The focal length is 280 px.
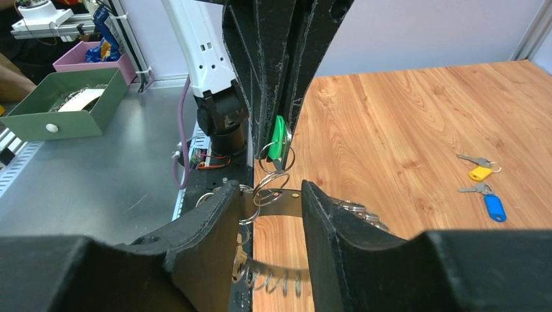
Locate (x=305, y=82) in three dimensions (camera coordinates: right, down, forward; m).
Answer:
(0.015, -0.033, 0.129)

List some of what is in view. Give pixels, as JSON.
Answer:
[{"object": "green box", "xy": [61, 104]}]

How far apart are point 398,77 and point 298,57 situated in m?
0.666

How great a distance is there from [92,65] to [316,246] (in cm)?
80.5

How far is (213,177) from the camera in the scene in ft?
1.659

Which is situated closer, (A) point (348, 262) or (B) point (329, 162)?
(A) point (348, 262)

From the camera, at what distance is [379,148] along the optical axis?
1.744 feet

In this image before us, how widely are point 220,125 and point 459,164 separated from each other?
1.382 ft

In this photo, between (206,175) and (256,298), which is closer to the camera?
(256,298)

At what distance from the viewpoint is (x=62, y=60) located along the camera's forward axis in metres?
0.730

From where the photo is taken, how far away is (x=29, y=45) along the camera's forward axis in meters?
1.151

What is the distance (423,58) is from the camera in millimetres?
749

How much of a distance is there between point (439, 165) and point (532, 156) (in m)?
0.166

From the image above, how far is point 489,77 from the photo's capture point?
0.673 m

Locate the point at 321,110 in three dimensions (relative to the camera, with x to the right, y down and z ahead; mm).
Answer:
(109, -100, 628)

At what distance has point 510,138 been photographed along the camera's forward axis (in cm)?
52.7

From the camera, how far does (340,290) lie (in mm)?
69
